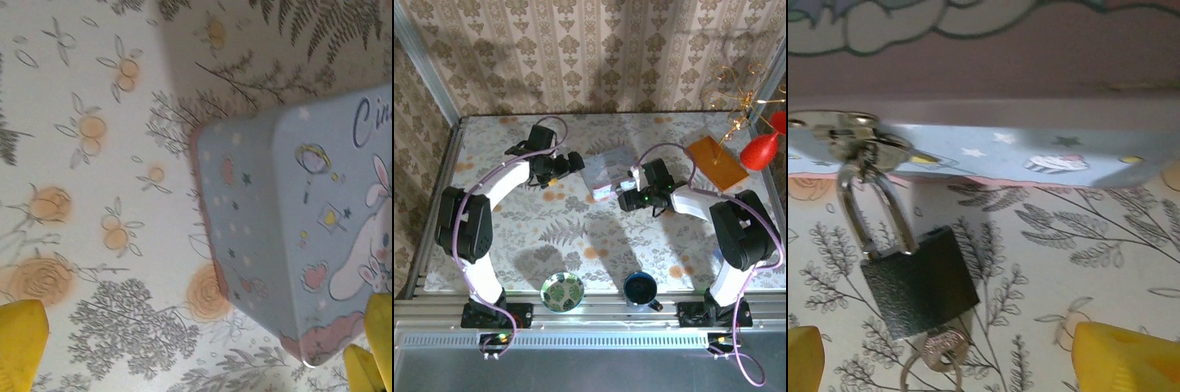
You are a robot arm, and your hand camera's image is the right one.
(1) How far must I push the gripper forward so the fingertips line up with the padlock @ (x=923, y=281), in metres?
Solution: 0.018 metres
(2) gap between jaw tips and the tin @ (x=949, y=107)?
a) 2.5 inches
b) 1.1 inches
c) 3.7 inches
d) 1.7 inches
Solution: a
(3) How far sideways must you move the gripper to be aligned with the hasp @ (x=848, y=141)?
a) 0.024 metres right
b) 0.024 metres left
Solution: b
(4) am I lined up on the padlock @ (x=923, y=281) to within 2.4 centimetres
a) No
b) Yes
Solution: b
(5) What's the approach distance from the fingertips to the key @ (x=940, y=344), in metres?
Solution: 0.021 metres
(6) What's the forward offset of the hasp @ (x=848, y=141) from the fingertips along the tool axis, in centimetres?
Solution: 1.2 centimetres
